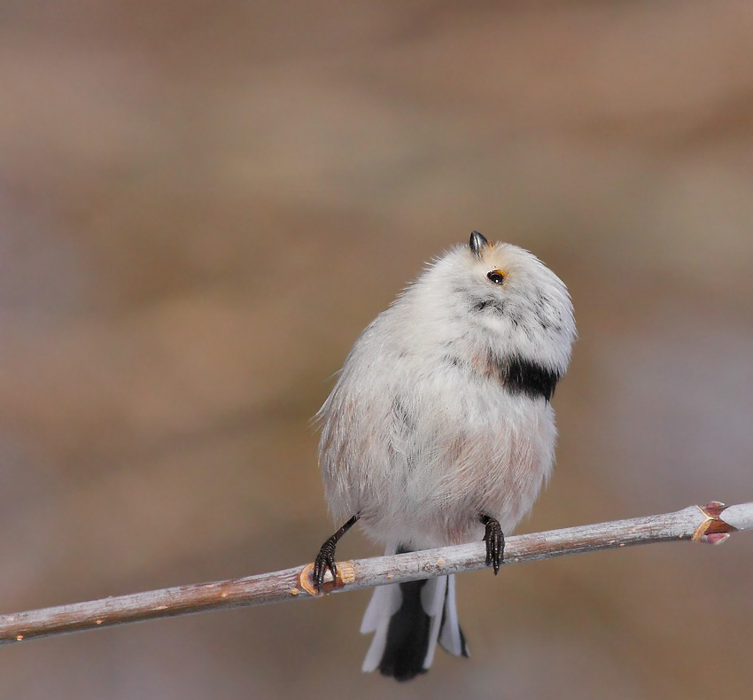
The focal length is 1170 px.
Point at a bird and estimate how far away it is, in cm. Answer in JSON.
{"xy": [444, 430], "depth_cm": 24.6}
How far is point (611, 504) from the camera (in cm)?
33.3
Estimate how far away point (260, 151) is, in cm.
36.7
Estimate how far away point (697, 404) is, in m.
0.334
